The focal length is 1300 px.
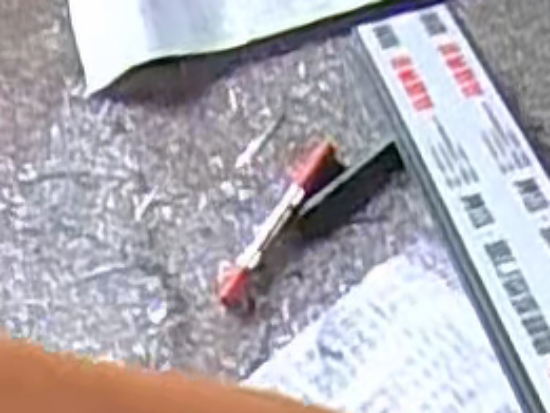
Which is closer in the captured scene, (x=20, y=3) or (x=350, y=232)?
(x=350, y=232)

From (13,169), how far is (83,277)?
10.2 cm

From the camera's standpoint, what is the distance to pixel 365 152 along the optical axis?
88.7 cm

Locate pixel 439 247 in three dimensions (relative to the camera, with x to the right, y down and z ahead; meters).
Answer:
(0.103, 0.026, 0.807)

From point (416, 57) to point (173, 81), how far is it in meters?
0.176

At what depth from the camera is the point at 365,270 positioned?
820 mm

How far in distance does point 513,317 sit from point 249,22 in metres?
0.363

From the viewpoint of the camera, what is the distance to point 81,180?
89.9 cm

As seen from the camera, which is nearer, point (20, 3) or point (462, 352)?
point (462, 352)

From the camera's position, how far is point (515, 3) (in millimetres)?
944

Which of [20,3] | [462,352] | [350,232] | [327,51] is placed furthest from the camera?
[20,3]

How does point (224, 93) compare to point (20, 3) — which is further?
point (20, 3)

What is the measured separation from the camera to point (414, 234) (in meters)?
0.820

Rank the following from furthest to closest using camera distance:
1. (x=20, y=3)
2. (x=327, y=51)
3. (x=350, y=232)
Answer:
(x=20, y=3) → (x=327, y=51) → (x=350, y=232)

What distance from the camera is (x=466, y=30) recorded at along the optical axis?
0.915m

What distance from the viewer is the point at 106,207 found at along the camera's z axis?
0.880 m

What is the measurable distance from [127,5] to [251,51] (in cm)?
17.9

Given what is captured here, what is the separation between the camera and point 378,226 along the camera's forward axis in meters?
0.838

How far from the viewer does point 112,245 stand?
0.866 meters

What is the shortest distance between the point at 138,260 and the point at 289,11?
24.3 centimetres

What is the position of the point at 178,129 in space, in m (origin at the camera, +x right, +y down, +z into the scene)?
(-0.068, -0.054, 0.921)

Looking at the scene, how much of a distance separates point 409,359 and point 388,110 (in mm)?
204

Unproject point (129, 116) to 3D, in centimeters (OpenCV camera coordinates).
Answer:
(-10.2, -6.3, 92.9)
